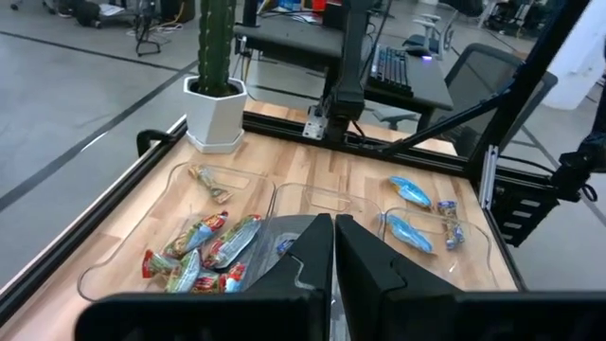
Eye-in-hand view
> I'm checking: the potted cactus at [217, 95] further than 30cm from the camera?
yes
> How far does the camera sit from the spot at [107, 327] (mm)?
36mm
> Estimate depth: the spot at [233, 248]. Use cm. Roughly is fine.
50cm
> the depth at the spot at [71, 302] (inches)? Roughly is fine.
16in
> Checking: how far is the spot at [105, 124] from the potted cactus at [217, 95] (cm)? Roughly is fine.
216cm
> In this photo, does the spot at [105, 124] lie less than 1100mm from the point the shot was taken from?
no
